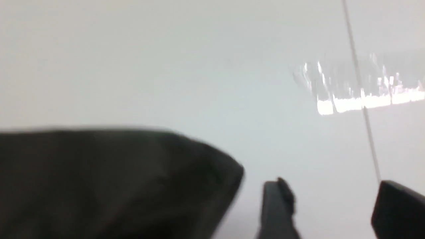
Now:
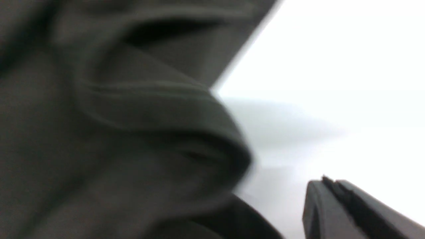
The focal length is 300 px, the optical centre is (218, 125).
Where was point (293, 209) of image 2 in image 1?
out of view
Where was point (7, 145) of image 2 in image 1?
out of view
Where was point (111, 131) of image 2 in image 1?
out of view
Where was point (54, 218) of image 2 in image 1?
out of view
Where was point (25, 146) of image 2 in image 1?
out of view
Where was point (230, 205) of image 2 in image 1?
out of view
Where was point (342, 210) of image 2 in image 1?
on the gripper
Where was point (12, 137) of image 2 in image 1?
out of view
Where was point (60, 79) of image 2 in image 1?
out of view
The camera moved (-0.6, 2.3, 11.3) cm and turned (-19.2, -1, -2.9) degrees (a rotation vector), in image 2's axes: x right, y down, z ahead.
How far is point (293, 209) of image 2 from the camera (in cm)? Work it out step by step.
Same point in image 1: out of view, so can't triangulate
Estimated depth ≈ 16.3 cm
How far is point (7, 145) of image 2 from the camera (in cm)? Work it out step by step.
Same point in image 1: out of view, so can't triangulate
Estimated depth ≈ 13.7 cm
